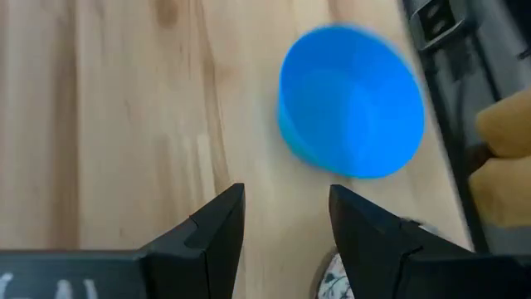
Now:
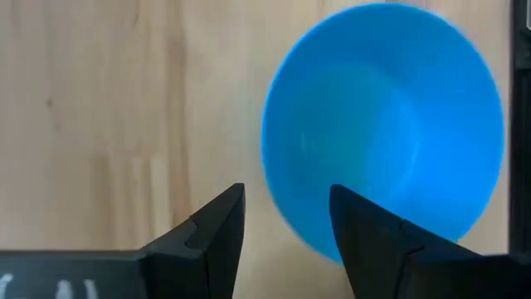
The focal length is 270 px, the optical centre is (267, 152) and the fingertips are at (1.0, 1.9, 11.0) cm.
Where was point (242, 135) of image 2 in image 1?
[259, 124]
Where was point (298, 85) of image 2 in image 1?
[294, 86]
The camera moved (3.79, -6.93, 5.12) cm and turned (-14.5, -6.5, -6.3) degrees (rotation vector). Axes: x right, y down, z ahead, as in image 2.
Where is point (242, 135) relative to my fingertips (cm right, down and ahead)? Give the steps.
Match in image 1: (259, 124)
Lens distortion: small
Corrected for the turn = (259, 124) rotated by (14.5, 6.5, 6.3) degrees = (298, 52)
Shift in y = 52 - 135 = -83 px
Pixels from centre = 52 - 152 = -100 px
Depth = (focal length · move down - pixels from centre · move ahead) / shift = (270 · (-6.93) - (-100) · 5.12) / (-83) = (-1871.1 - (-512)) / (-83) = -1359.1 / (-83) = 16.4 cm
Right of the camera = (x - centre x) · depth / focal length = (242 - 267) · 16.4 / 270 = -1.5 cm
Down from the camera = (y - centre y) · depth / focal length = (135 - 152) · 16.4 / 270 = -1.0 cm
From the fingertips = (right, down, depth) - fingertips = (-1.5, -1.0, 16.4) - (1.0, 1.9, 11.0) = (-2.5, -2.9, 5.4) cm
Between the fingers? no
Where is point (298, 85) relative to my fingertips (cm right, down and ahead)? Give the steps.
Match in image 1: (294, 86)
Lens distortion: small
Corrected for the turn = (294, 86) rotated by (14.5, 6.5, 6.3) degrees = (342, 11)
Shift in y = 11 - 85 = -74 px
Pixels from centre = 11 - 152 = -141 px
Depth = (focal length · move down - pixels from centre · move ahead) / shift = (270 · (-6.93) - (-141) · 5.12) / (-74) = (-1871.1 - (-721.92)) / (-74) = -1149.18 / (-74) = 15.5 cm
Right of the camera = (x - centre x) · depth / focal length = (298 - 267) · 15.5 / 270 = 1.8 cm
Down from the camera = (y - centre y) · depth / focal length = (85 - 152) · 15.5 / 270 = -3.8 cm
From the fingertips = (right, down, depth) - fingertips = (1.8, -3.8, 15.5) - (1.0, 1.9, 11.0) = (0.8, -5.7, 4.5) cm
Between the fingers? no
